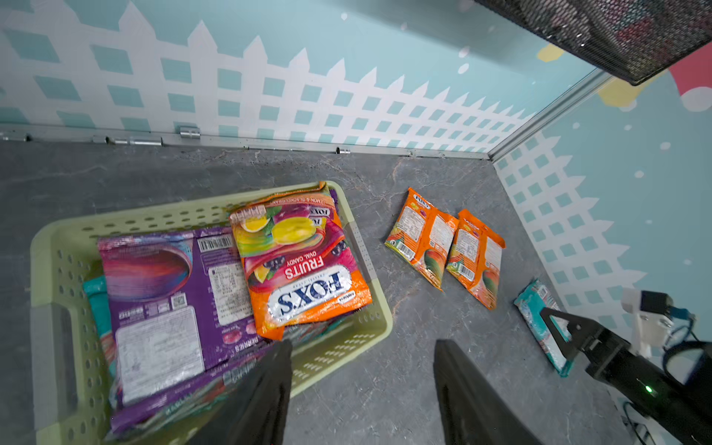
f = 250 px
### How far does the arm still need to advance before the fingertips are even with the purple bag at [169, 285]?
Something like 0.130 m.

### How far ahead of the fingertips, in the direction they point, is the teal bag at [95, 285]?
That'd be 0.124 m.

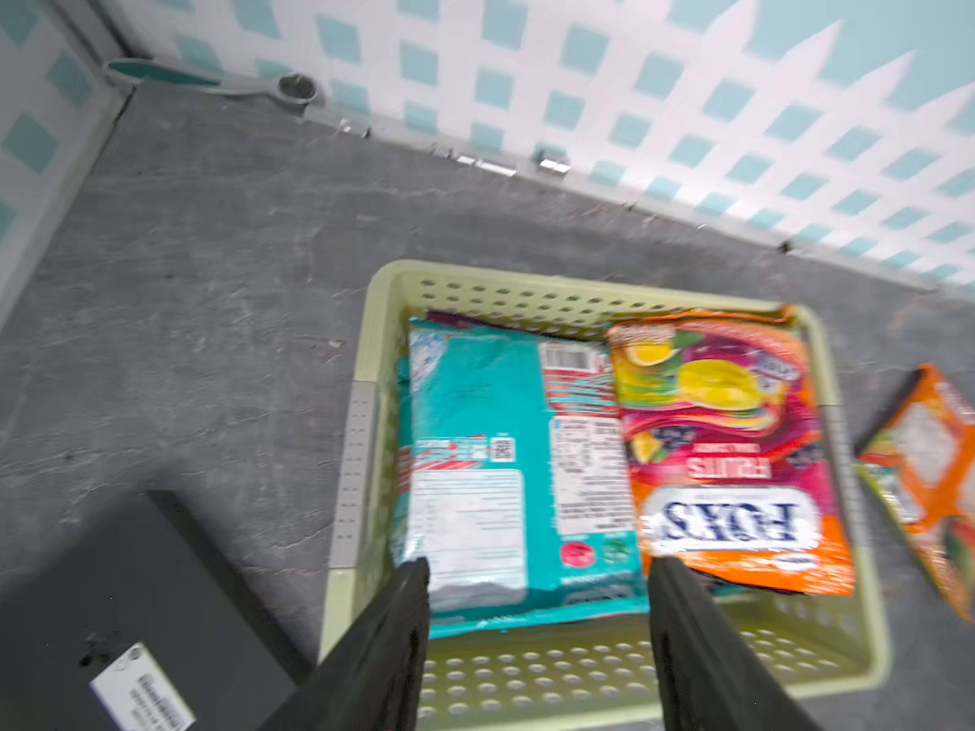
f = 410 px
### How far does the arm still need to advance before the fingertips are even with the orange-red bag at [732, 443]?
Something like 0.130 m.

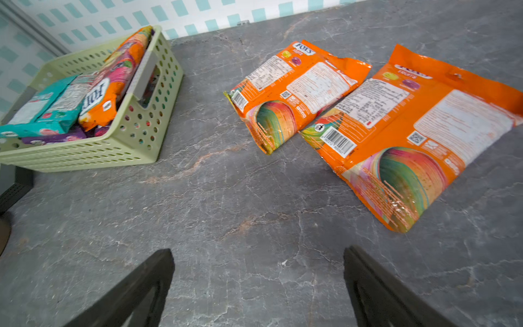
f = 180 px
### How far does the arm still need to advance before the fingertips are even with the orange bag at [305, 85]?
Something like 0.207 m.

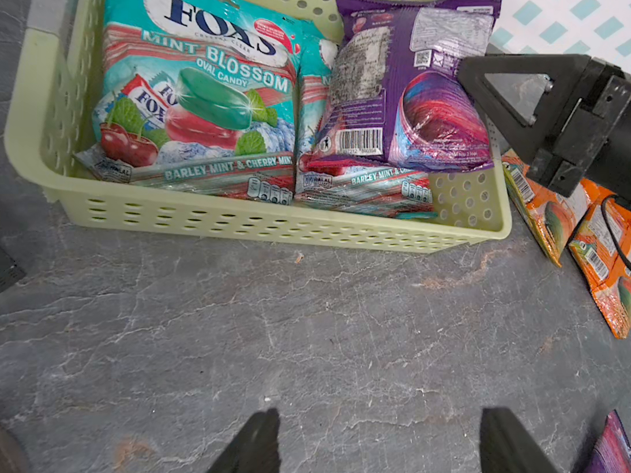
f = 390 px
### How far does the arm still need to advance before the fingertips are even with the purple candy bag at [405, 77]?
Something like 0.218 m.

